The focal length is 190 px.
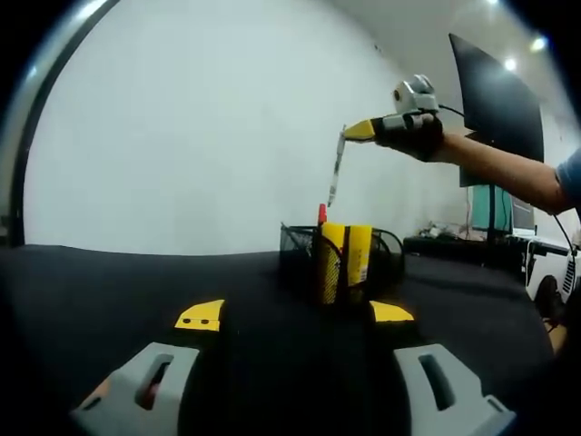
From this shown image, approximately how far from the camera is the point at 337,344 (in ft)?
0.484

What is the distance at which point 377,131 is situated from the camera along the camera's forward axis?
0.236m

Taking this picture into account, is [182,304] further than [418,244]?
No

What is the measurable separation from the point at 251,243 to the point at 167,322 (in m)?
0.395

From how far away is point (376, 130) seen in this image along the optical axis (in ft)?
0.773

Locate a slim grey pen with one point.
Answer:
[337, 169]

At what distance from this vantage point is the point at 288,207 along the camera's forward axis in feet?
1.983

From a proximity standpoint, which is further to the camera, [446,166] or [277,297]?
[446,166]

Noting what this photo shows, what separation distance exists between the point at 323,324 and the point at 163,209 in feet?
1.375

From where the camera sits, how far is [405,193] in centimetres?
113.8

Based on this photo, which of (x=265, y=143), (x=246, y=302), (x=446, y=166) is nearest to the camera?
(x=246, y=302)

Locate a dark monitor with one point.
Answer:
[497,100]

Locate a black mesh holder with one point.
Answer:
(300, 250)

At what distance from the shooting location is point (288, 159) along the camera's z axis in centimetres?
59.1

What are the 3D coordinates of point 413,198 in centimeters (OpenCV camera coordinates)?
(88.9, -14.5, 123.1)

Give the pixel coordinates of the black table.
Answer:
[109, 291]

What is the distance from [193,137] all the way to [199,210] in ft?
0.616

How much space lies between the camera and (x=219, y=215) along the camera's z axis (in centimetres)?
47.4

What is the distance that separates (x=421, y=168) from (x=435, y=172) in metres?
0.545

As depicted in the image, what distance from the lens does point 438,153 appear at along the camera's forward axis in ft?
0.759

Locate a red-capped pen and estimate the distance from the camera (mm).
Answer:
(321, 215), 265 mm

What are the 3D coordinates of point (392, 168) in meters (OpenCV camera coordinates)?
(0.586, -0.294, 1.013)
